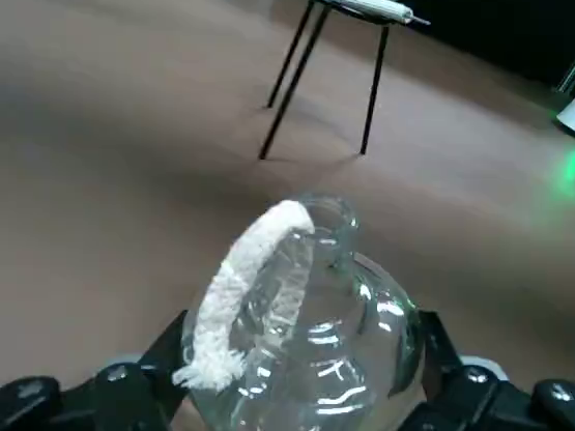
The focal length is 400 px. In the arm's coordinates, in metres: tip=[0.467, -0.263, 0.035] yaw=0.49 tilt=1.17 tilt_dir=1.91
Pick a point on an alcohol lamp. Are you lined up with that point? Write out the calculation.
Alcohol lamp: pixel (312, 324)
Spot straight below the gripper: (312, 320)
Gap right in the image ≈ -0.006 m
Gap up in the image ≈ -0.024 m
Image right, in the arm's axes = (cos(yaw), sin(yaw)) = (cos(0.49), sin(0.49)) = (0.882, 0.471)
Image up, in the arm's axes = (-sin(yaw), cos(yaw)) = (-0.471, 0.882)
Move = gap right × image right + gap up × image up = -0.006 × (0.882, 0.471) + (-0.024) × (-0.471, 0.882) = (0.006, -0.024) m
Target = tip + move = (0.467, -0.263) + (0.006, -0.024) = (0.473, -0.287) m
Length of the move = √(0.006² + (-0.024)²) = 0.025 m
Lined up (within 0.02 m)? 0.025 ≥ 0.02, so no
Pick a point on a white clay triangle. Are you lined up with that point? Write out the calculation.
White clay triangle: pixel (364, 3)
Spot straight below the gripper: (312, 320)
Gap right in the image ≈ -0.002 m
Gap up in the image ≈ 0.205 m
Image right, in the arm's axes = (cos(yaw), sin(yaw)) = (cos(0.49), sin(0.49)) = (0.882, 0.471)
Image up, in the arm's axes = (-sin(yaw), cos(yaw)) = (-0.471, 0.882)
Move = gap right × image right + gap up × image up = -0.002 × (0.882, 0.471) + 0.205 × (-0.471, 0.882) = (-0.098, 0.180) m
Target = tip + move = (0.467, -0.263) + (-0.098, 0.180) = (0.369, -0.083) m
Length of the move = √((-0.098)² + 0.180²) = 0.205 m
Lined up (within 0.02 m)? 0.205 ≥ 0.02, so no
